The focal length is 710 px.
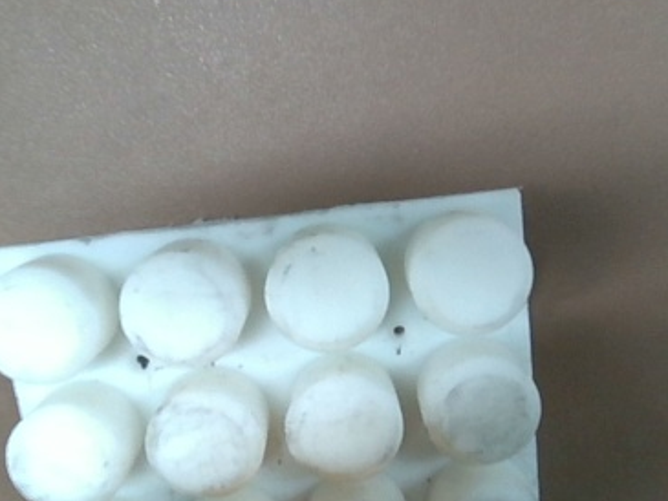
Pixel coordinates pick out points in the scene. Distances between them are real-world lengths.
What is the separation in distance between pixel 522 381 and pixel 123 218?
102mm

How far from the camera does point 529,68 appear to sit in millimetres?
170

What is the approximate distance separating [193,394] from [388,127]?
77mm

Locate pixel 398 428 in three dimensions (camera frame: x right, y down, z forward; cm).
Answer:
(1.4, 3.9, 15.3)

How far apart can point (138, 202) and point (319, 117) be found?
4.9 centimetres

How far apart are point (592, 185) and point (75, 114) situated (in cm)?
12.6

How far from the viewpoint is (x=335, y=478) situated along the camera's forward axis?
0.510ft

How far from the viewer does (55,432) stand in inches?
6.15

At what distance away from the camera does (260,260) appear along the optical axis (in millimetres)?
164

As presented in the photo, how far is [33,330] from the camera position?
6.02 inches

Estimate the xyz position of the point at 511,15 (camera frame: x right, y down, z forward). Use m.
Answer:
(0.042, -0.055, 0.168)

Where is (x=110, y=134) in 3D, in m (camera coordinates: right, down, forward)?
(-0.053, -0.028, 0.171)

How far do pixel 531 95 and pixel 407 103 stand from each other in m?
0.030

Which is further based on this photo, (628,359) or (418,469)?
(628,359)

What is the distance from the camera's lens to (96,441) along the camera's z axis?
15.7cm

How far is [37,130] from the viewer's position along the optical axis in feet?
0.561

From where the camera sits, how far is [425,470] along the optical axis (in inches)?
6.44

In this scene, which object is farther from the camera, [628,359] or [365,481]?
[628,359]

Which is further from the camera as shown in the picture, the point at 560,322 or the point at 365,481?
the point at 560,322

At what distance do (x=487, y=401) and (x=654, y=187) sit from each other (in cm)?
7.1

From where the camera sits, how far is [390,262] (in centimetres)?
16.4
